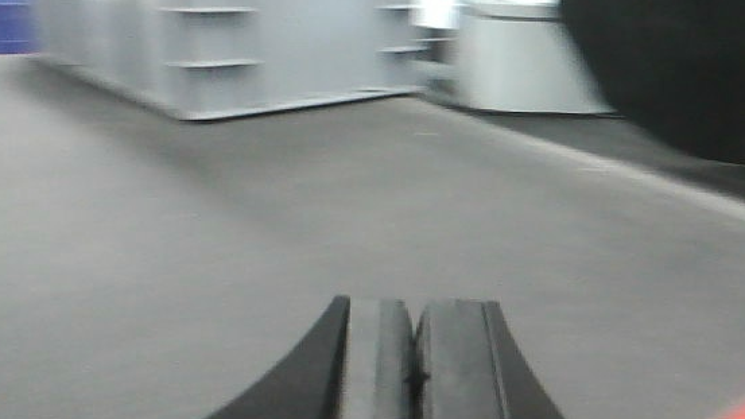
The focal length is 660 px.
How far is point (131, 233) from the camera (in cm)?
51.7
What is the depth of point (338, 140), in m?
0.790
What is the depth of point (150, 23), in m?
0.795
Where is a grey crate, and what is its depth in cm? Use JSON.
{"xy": [202, 22], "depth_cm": 79.2}
